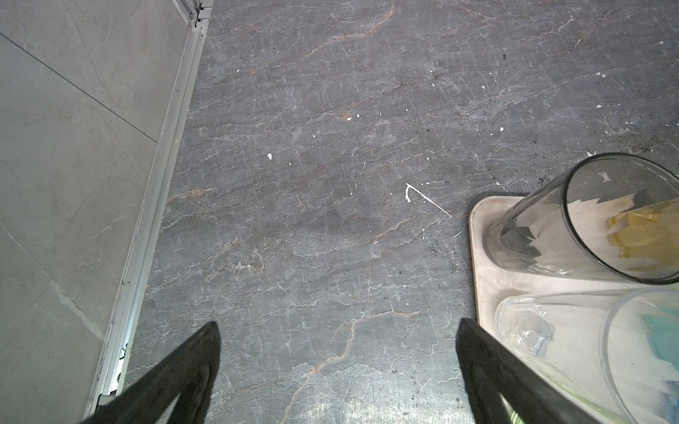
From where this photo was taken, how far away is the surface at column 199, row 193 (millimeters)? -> 346mm.
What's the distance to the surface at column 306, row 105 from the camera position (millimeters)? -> Looks like 373mm.
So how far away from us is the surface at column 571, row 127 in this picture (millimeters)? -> Roughly 326mm from the viewpoint.
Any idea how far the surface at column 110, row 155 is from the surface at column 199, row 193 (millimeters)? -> Roughly 146mm in a straight line.
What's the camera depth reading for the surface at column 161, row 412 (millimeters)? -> Maybe 66mm.
